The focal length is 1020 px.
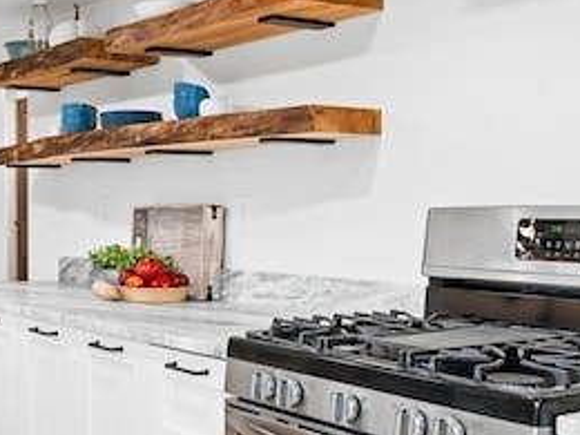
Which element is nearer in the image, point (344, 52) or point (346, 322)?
point (346, 322)

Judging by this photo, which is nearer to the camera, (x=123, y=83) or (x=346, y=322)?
(x=346, y=322)

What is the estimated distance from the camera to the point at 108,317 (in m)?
2.88

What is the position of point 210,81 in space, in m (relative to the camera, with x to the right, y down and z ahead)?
(-0.28, -0.48, 3.61)

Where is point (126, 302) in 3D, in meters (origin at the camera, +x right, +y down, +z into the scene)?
(-0.56, 0.29, 3.45)

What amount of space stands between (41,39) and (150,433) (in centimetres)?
210

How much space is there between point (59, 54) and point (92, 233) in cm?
84

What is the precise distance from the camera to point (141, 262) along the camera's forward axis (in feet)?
11.6

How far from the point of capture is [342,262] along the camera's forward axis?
3.07m

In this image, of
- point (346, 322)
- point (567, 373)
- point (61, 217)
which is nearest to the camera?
point (567, 373)

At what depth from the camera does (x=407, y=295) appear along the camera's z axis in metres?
2.84

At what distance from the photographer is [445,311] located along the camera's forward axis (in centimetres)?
261

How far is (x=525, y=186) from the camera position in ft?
8.35

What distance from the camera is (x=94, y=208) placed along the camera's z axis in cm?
430

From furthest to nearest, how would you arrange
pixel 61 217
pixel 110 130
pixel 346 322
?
pixel 61 217 → pixel 110 130 → pixel 346 322

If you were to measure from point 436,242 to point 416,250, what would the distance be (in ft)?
0.71

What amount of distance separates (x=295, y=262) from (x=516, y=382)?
4.95 feet

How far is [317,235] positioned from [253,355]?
948mm

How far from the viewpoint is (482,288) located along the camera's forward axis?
99.5 inches

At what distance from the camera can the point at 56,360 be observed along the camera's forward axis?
3.11 metres

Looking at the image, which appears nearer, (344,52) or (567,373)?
(567,373)

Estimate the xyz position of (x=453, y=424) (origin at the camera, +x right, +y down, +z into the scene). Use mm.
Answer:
(276, 353, 1772)

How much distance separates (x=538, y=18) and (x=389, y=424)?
1.14 meters
